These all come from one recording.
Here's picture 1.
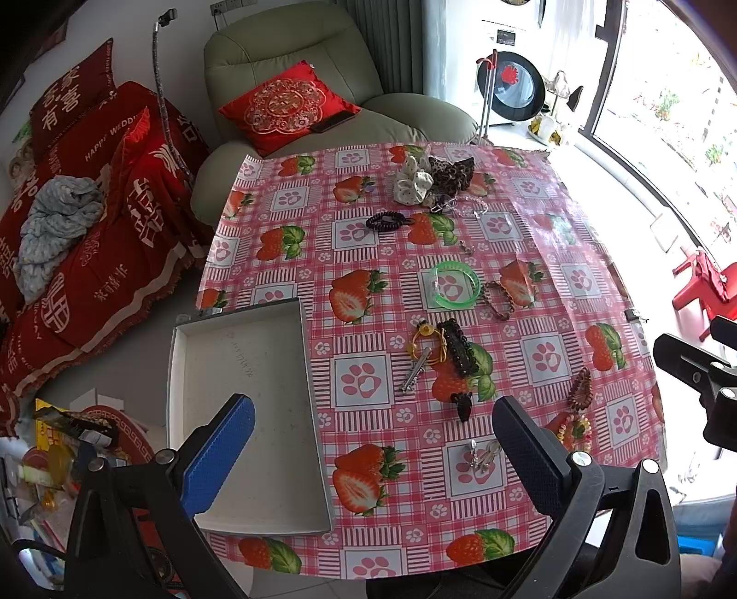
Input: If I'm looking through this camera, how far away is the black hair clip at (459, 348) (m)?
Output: 0.346 m
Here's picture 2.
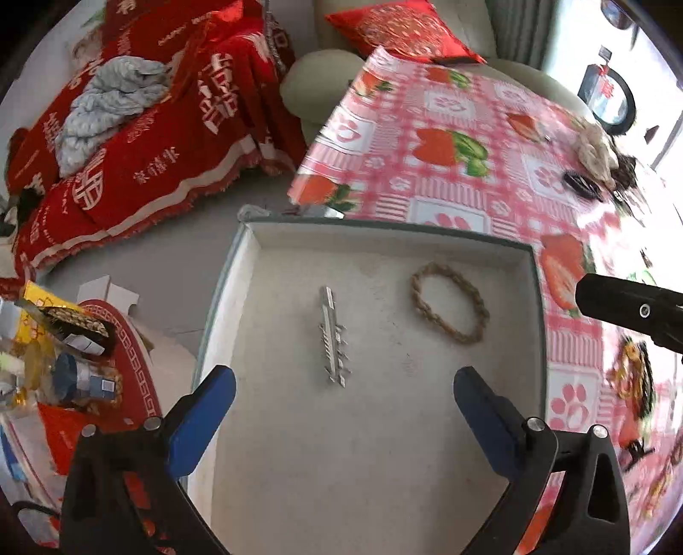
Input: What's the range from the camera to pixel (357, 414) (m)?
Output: 0.149 m
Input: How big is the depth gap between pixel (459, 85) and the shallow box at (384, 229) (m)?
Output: 0.140 m
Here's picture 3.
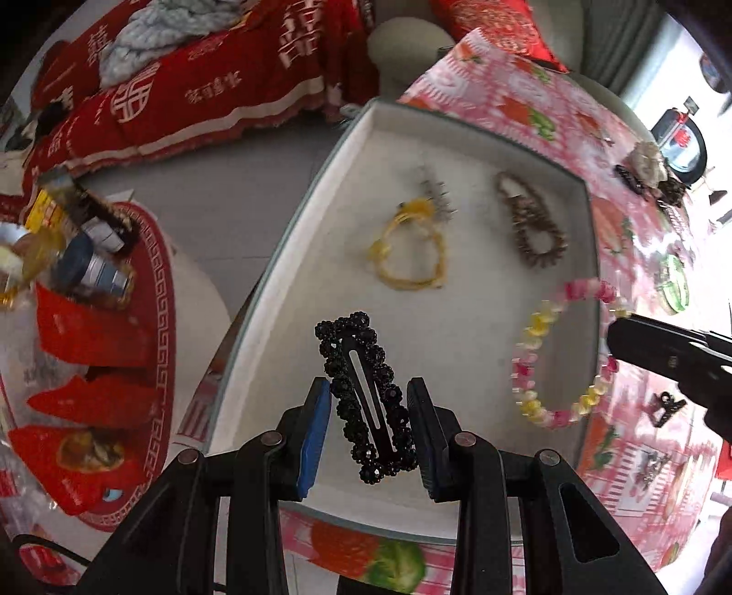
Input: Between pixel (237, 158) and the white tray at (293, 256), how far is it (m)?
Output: 0.999 m
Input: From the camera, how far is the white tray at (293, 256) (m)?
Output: 0.166 m
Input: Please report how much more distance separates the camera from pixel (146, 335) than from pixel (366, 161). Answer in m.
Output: 0.141 m
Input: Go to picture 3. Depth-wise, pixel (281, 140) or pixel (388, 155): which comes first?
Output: pixel (388, 155)
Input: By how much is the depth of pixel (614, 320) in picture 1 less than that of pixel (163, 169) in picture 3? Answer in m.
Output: 0.511 m
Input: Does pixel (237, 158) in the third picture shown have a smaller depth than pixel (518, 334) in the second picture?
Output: no
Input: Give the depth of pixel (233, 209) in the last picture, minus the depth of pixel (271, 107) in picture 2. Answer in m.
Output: 0.203 m
